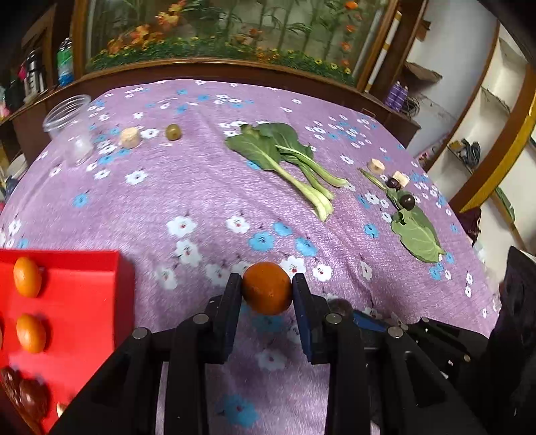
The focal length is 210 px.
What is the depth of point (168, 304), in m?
0.13
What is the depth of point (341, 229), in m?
0.21
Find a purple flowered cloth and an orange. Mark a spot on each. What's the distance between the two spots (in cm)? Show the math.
Purple flowered cloth: at (192, 212), depth ≈ 18.6 cm
Orange: at (267, 289), depth ≈ 10.9 cm
Gap in the image plane ≈ 8.5 cm
Depth gap = 18.6 − 10.9 = 7.7 cm
Total distance = √(gap in the image plane² + depth gap²) = √(8.5² + 7.7²) = 11.5 cm
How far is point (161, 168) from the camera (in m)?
0.21
